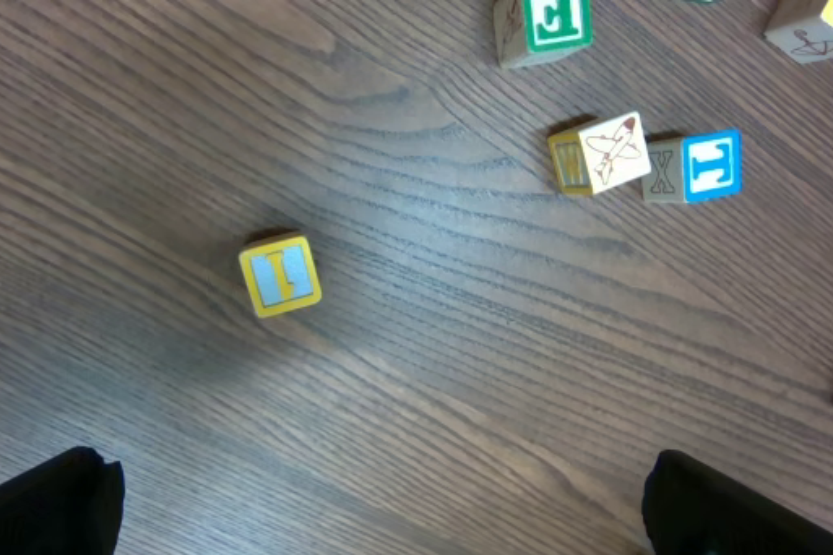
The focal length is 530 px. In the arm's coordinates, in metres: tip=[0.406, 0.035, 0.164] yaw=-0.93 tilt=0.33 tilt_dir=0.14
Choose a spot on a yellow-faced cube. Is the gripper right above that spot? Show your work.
Yellow-faced cube: at (276, 265)
Where the gripper would land: (307, 305)
Gap right in the picture ≈ -0.013 m
Gap up in the picture ≈ 0.024 m
Picture right, in the arm's axes = (cos(yaw), sin(yaw)) = (cos(-0.93), sin(-0.93)) = (0.598, -0.802)
Picture up, in the arm's axes = (-sin(yaw), cos(yaw)) = (0.802, 0.598)
Move = gap right * picture right + gap up * picture up = -0.013 * (0.598, -0.802) + 0.024 * (0.802, 0.598) = (0.011, 0.025) m
Target = tip + move = (0.406, 0.035) + (0.011, 0.025) = (0.417, 0.060) m
Distance to move = sqrt(0.011^2 + 0.025^2) = 0.027 m
Lined up (within 0.02 m)? 0.027 >= 0.02, so no
